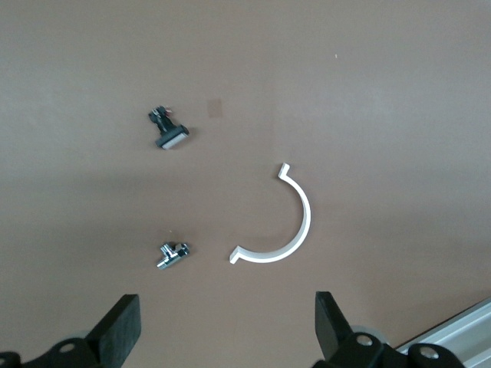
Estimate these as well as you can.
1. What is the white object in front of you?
A curved, C-shaped white piece
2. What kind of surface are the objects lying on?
A plain, smooth beige-brown surface
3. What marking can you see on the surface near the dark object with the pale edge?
There is a faint, slightly darker squarish patch on the surface.
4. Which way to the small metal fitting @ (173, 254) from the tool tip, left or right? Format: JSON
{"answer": "left"}
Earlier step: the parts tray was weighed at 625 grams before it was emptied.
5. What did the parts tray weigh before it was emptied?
The parts tray weighed 625 grams.
